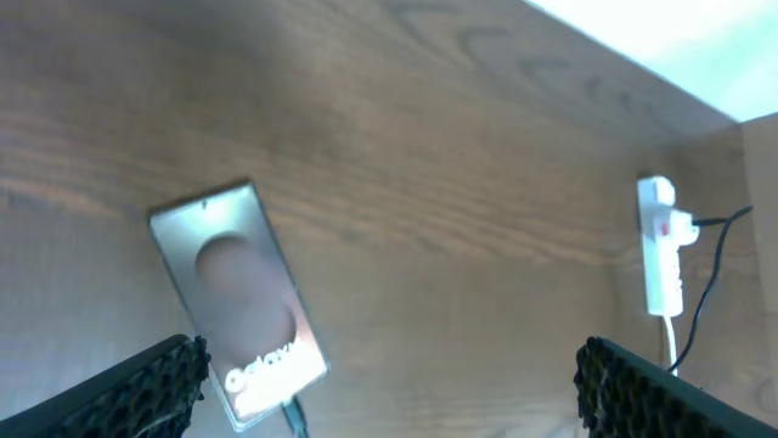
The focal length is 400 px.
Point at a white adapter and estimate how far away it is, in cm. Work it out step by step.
Location: (669, 230)
Edges: (665, 178), (677, 314)
Apparent size = √((677 − 665)² + (314 − 178)²) = 137 px
Real size ≈ 20.3 cm
Distance = focal length × real size / apparent size = 400 × 20.3 / 137 = 59.3 cm
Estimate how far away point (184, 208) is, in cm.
27.7
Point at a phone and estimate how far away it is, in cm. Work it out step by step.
Location: (214, 236)
Edges: (197, 198), (281, 403)
Apparent size = √((281 − 197)² + (403 − 198)²) = 222 px
Real size ≈ 16.3 cm
Distance = focal length × real size / apparent size = 400 × 16.3 / 222 = 29.4 cm
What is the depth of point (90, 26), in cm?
27.1
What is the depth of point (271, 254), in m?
0.304
